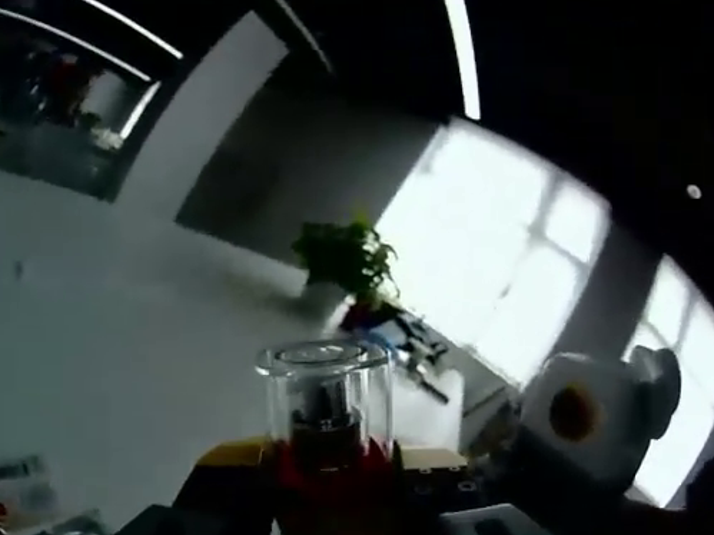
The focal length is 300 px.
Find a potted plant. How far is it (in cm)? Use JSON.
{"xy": [344, 258], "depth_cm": 94.9}
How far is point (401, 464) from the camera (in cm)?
8.5
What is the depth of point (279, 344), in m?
0.61
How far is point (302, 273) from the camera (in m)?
1.72
